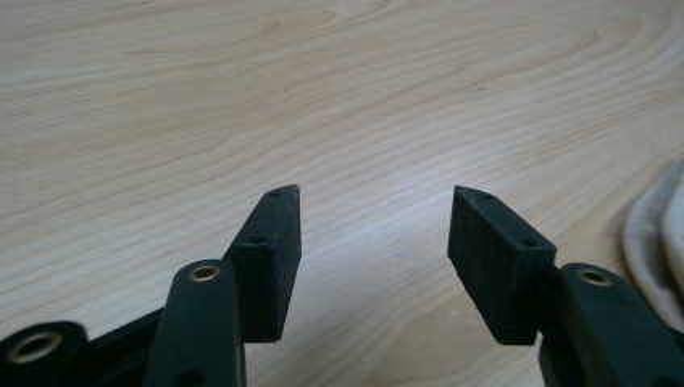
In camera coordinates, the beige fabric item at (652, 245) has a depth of 0.158 m.
